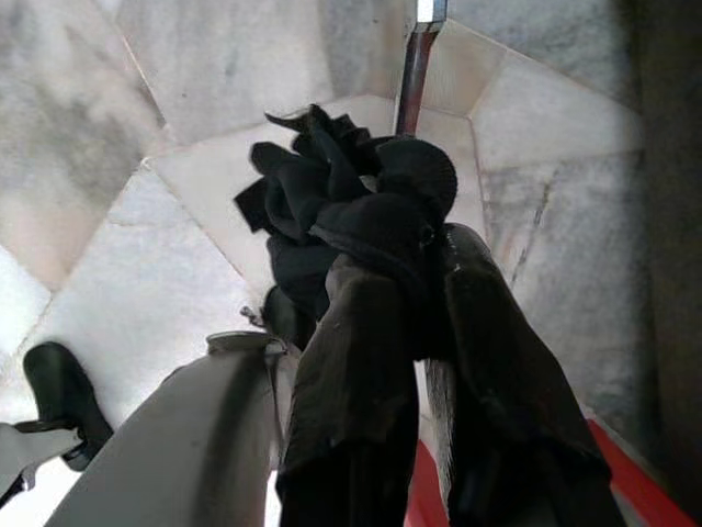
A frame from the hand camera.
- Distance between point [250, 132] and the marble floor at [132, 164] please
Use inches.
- Around 6.9 inches.
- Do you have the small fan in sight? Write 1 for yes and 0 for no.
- 0
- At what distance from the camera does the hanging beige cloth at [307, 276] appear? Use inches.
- Not in view.
